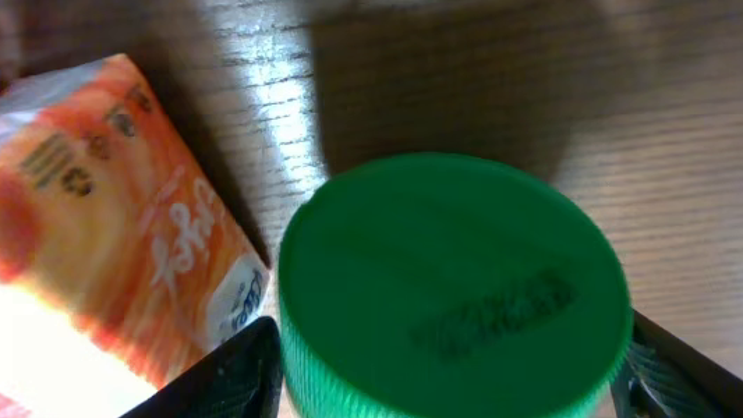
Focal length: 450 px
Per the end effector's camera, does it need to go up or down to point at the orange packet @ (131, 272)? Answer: Nudge it up.
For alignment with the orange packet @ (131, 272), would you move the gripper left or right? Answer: I'm going with left.
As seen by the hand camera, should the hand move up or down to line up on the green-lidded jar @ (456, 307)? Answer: Up, as the camera sees it.
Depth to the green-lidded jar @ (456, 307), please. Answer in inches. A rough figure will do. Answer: Estimated at 3 inches.
